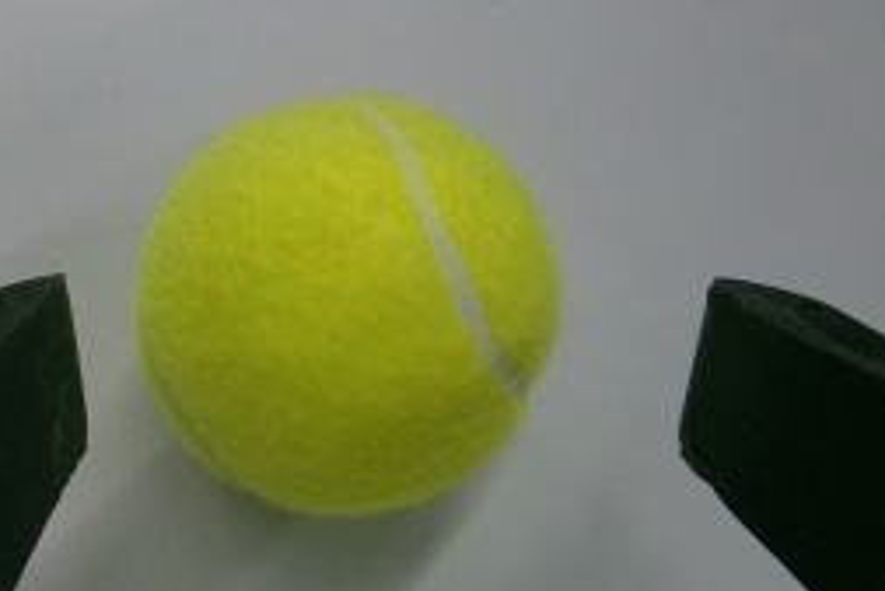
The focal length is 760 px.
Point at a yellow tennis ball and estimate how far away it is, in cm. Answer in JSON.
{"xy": [348, 298], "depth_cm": 9.8}
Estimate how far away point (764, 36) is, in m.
0.24
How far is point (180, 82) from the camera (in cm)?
18.0
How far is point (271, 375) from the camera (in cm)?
10.0
